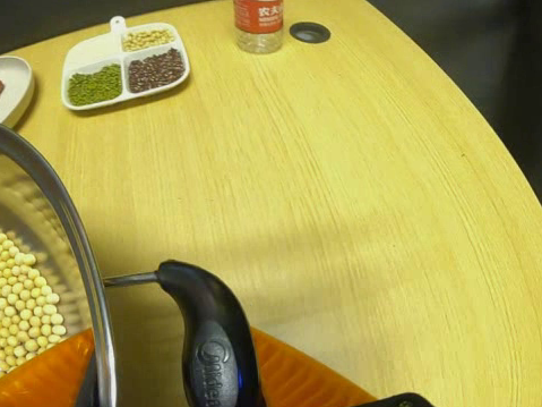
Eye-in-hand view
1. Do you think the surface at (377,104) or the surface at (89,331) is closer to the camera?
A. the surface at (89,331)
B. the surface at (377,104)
A
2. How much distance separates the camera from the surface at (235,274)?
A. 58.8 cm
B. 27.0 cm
B
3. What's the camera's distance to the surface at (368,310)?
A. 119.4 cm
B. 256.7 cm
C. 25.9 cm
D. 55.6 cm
C
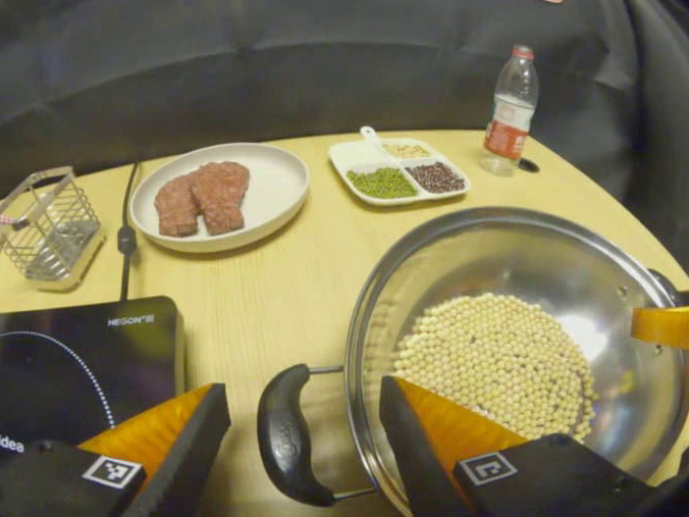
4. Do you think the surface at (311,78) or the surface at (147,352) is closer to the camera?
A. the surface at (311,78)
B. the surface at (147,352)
B
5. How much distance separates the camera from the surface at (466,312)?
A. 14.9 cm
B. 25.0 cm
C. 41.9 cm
B
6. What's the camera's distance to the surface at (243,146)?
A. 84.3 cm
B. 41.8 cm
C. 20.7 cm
B
